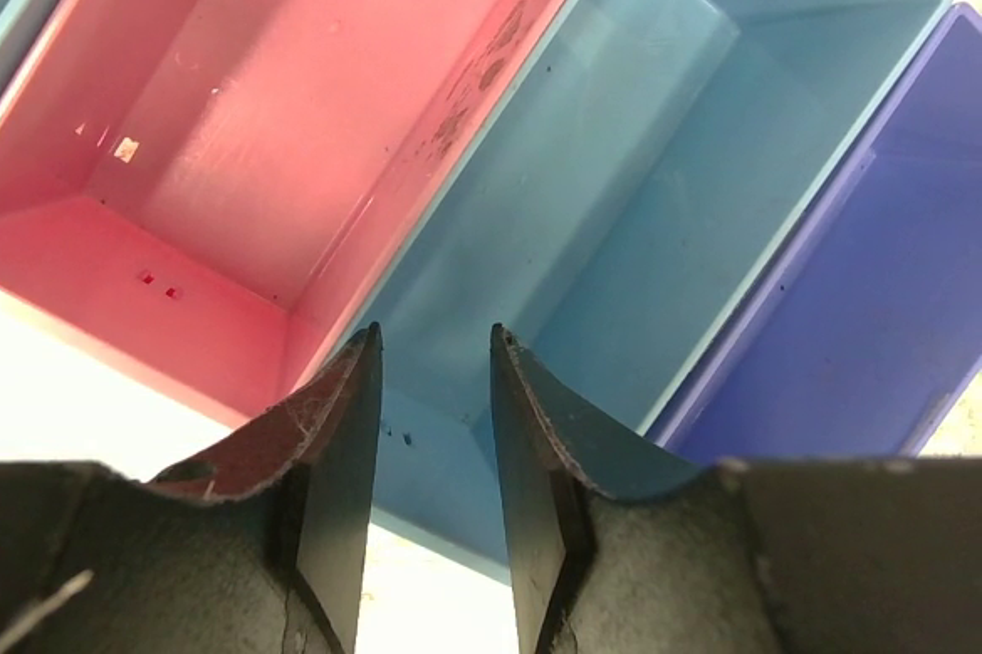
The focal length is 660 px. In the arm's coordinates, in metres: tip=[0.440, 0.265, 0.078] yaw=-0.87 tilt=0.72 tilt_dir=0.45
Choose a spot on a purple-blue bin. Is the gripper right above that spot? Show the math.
Purple-blue bin: pixel (850, 351)
Going straight down, the gripper lands at: (395, 289)
Error right in the image ≈ 0.139 m
Error up in the image ≈ -0.021 m
Image right, in the arm's axes = (cos(yaw), sin(yaw)) = (cos(-0.87), sin(-0.87)) = (0.645, -0.764)
Image up, in the arm's axes = (-sin(yaw), cos(yaw)) = (0.764, 0.645)
Move = error right * image right + error up * image up = 0.139 * (0.645, -0.764) + (-0.021) * (0.764, 0.645) = (0.074, -0.120) m
Goal = tip + move = (0.440, 0.265) + (0.074, -0.120) = (0.514, 0.145) m
Length of the move = sqrt(0.074^2 + (-0.120)^2) = 0.141 m
Lined up (within 0.02 m)? 0.141 >= 0.02, so no
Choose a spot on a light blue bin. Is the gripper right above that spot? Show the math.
Light blue bin: pixel (752, 9)
Going straight down, the gripper lands at: (395, 289)
Error right in the image ≈ 0.109 m
Error up in the image ≈ 0.084 m
Image right, in the arm's axes = (cos(yaw), sin(yaw)) = (cos(-0.87), sin(-0.87)) = (0.645, -0.764)
Image up, in the arm's axes = (-sin(yaw), cos(yaw)) = (0.764, 0.645)
Move = error right * image right + error up * image up = 0.109 * (0.645, -0.764) + 0.084 * (0.764, 0.645) = (0.134, -0.029) m
Goal = tip + move = (0.440, 0.265) + (0.134, -0.029) = (0.574, 0.236) m
Length of the move = sqrt(0.134^2 + (-0.029)^2) = 0.137 m
Lined up (within 0.02 m)? 0.137 >= 0.02, so no
